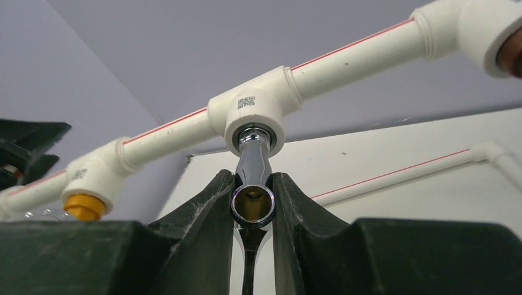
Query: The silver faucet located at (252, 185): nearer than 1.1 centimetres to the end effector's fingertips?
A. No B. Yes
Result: A
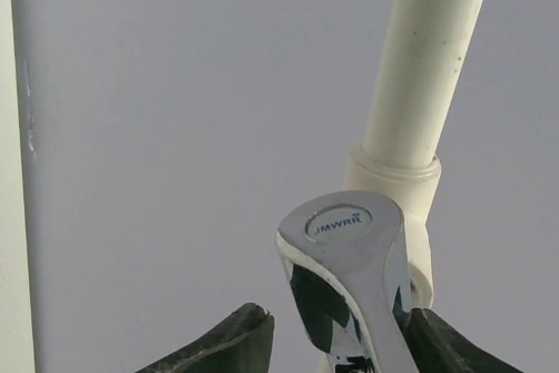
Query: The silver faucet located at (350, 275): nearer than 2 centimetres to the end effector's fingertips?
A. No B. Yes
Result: A
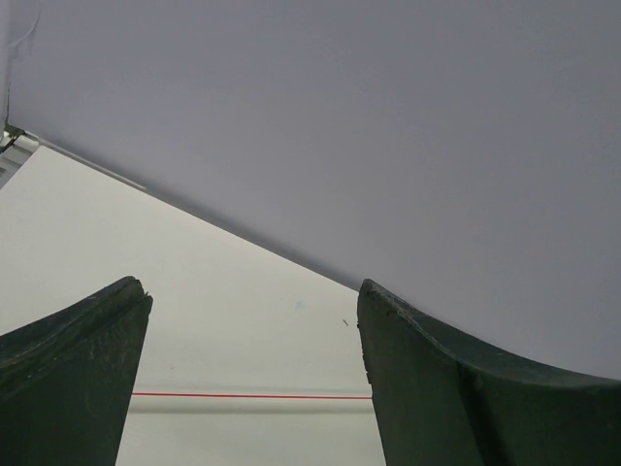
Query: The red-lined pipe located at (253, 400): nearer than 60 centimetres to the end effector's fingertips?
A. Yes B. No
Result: A
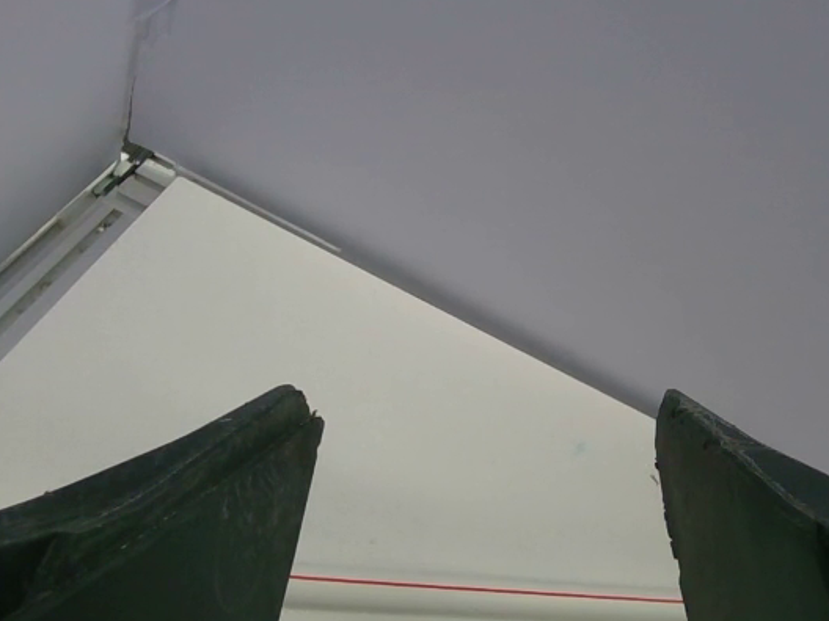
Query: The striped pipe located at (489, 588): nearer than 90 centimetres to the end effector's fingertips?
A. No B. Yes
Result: B
